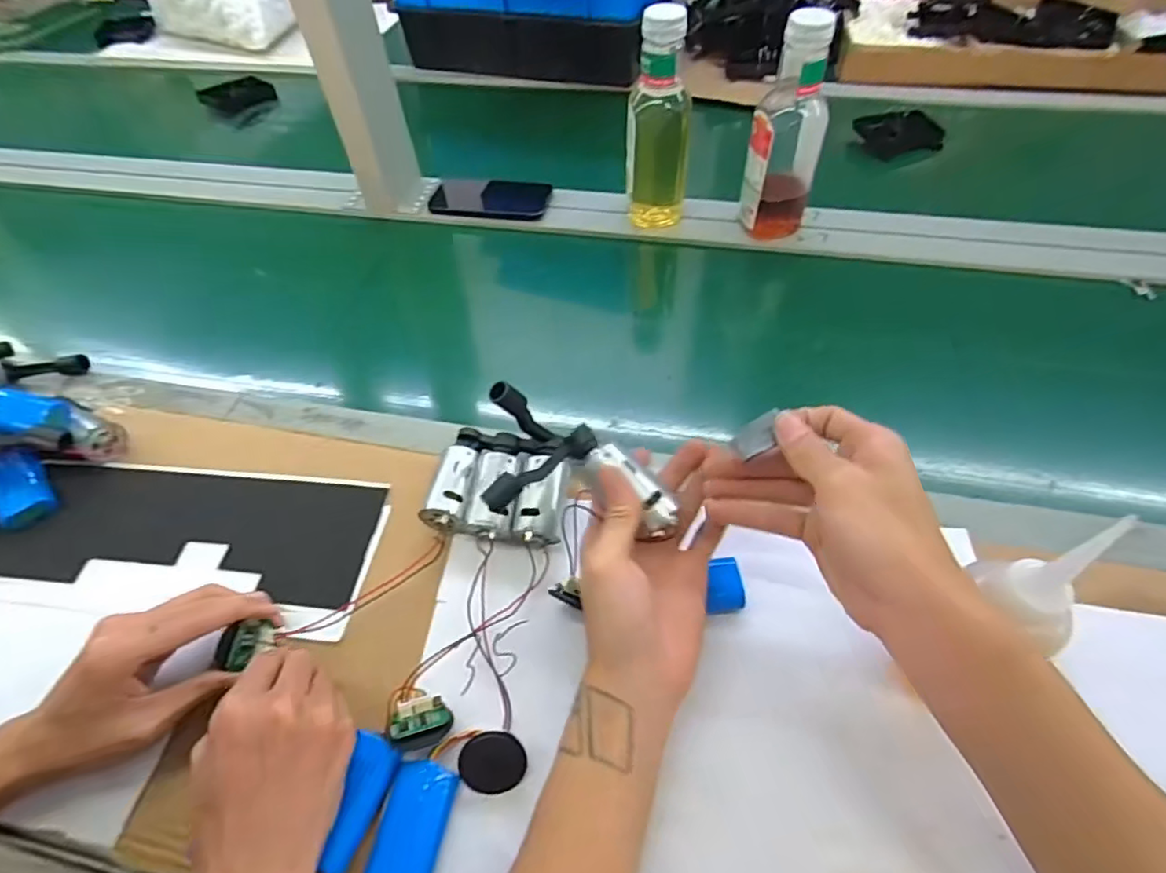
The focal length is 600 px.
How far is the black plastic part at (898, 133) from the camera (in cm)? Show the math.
Edge pixels: (861, 144), (945, 131)
Physical size: about 11.4 cm
Size in pixels = sqrt((945 - 861)^2 + (144 - 131)^2) = 85 px
Depth = focal length * physical size / size in pixels = 600 * 11.4 / 85 = 80.5 cm
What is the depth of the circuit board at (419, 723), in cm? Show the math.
Edge pixels: (387, 723), (453, 723)
Physical size: about 3.9 cm
Size in pixels = 453 - 387 = 66 px
Depth = focal length * physical size / size in pixels = 600 * 3.9 / 66 = 35.5 cm
